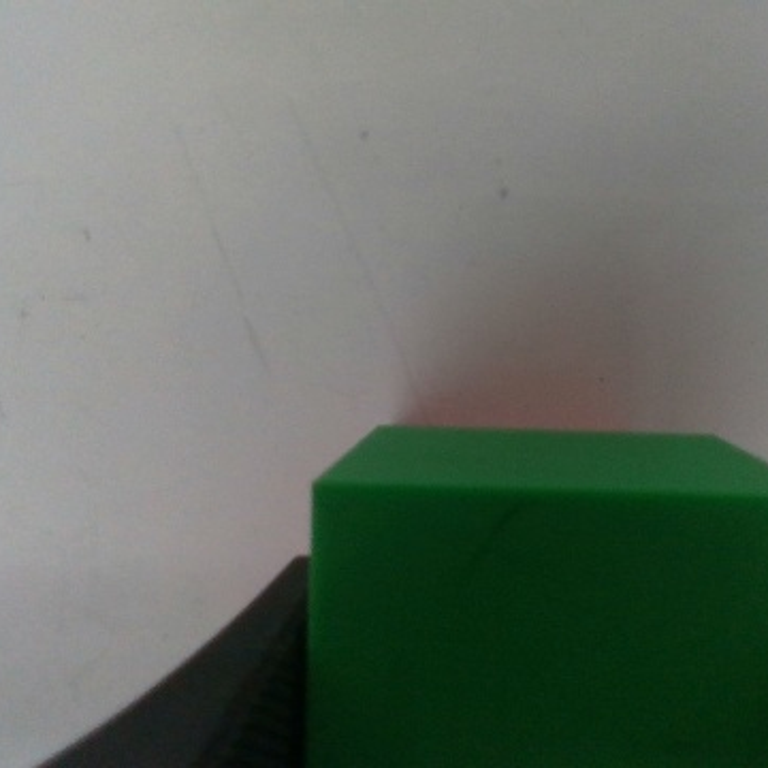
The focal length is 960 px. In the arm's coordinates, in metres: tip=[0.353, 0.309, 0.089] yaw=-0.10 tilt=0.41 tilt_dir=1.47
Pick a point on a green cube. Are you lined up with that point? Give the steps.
Green cube: at (566, 587)
Going straight down, the gripper lands at: (547, 639)
Error right in the picture ≈ 0.001 m
Error up in the picture ≈ 0.009 m
Picture right, in the arm's axes = (cos(yaw), sin(yaw)) = (cos(-0.10), sin(-0.10)) = (0.995, -0.100)
Picture up, in the arm's axes = (-sin(yaw), cos(yaw)) = (0.100, 0.995)
Move = error right × picture right + error up × picture up = 0.001 × (0.995, -0.100) + 0.009 × (0.100, 0.995) = (0.002, 0.009) m
Goal = tip + move = (0.353, 0.309) + (0.002, 0.009) = (0.355, 0.318) m
Length of the move = √(0.002² + 0.009²) = 0.009 m
Lined up (within 0.02 m)? 0.009 < 0.02, so yes
